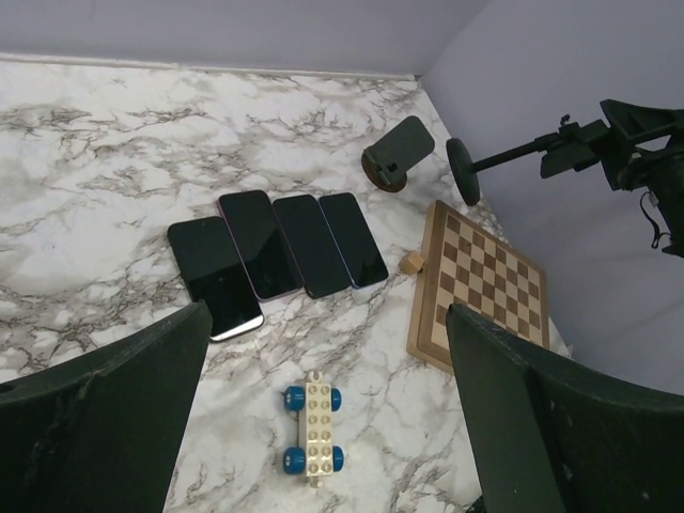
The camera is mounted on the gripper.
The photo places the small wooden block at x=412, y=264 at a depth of 64 cm.
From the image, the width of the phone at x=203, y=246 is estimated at 7 cm.
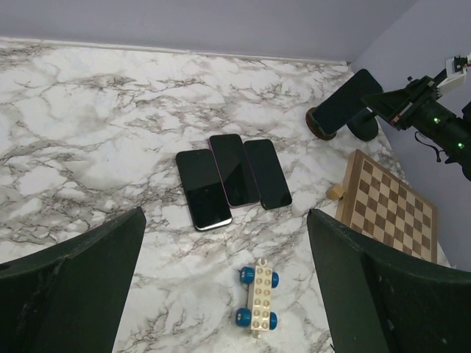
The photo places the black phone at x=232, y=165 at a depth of 55 cm.
